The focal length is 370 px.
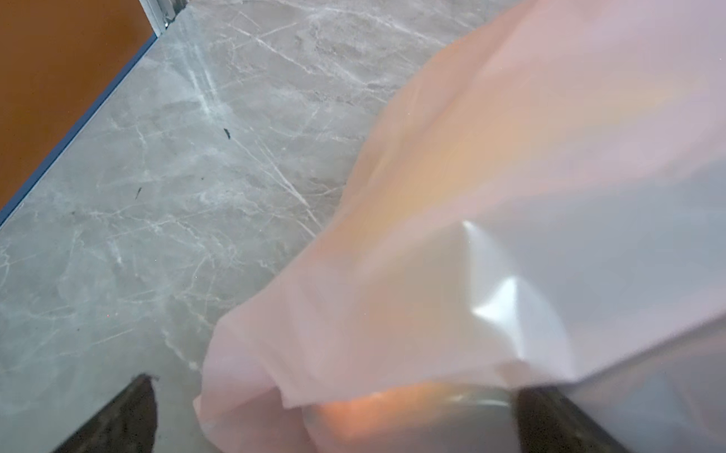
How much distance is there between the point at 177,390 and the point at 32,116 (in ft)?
0.90

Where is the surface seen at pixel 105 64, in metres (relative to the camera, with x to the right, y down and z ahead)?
(-0.260, -0.153, 0.348)

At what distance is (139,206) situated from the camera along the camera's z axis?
0.715 ft

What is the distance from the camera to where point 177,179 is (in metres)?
0.23

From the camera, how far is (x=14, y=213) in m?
0.22

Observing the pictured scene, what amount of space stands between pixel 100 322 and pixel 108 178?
0.10 m

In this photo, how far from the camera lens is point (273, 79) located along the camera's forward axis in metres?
0.28

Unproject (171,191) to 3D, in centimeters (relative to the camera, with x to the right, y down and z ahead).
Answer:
(-12.0, -2.1, 22.4)

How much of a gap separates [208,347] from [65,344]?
7.3cm

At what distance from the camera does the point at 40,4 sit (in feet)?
0.91

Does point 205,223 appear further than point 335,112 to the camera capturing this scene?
No

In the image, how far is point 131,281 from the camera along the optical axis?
19.0 cm

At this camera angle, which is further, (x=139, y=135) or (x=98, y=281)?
(x=139, y=135)

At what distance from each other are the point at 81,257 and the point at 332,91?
18.7 cm

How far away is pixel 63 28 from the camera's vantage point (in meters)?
0.30

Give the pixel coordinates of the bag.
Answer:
(540, 204)

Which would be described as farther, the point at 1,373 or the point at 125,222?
the point at 125,222

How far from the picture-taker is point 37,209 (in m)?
0.22
